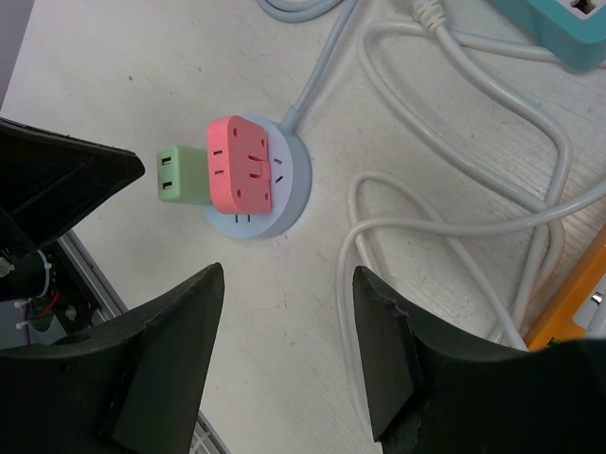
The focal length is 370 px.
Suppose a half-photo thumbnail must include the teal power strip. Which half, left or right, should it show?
right

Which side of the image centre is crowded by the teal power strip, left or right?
right

